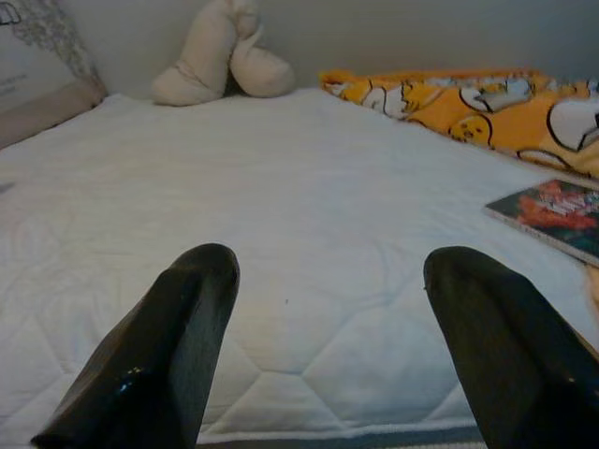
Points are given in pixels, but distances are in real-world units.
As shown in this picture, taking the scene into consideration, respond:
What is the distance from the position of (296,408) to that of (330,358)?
0.174ft

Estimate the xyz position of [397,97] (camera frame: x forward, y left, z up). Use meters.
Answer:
(1.015, -0.249, 0.340)

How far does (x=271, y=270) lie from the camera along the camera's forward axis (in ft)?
1.49

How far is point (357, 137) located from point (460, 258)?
2.665 feet

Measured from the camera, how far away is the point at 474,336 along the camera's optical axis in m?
0.08

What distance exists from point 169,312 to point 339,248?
424 mm

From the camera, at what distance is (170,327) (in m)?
0.06

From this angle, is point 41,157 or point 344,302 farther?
point 41,157

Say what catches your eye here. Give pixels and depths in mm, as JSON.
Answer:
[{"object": "bed", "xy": [281, 214], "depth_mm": 573}]

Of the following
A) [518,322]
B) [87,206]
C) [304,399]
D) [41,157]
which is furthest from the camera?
[41,157]

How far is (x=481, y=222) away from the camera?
0.51 metres

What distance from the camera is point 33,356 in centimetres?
37.5

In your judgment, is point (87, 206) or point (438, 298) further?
point (87, 206)

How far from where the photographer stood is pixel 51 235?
54.7 centimetres

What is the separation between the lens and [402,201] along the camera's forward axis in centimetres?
58.5

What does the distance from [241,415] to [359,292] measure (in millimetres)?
167

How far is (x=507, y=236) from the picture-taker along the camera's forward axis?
47.9cm

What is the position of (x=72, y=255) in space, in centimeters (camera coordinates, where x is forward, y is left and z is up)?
(49.7, 29.9, -3.8)
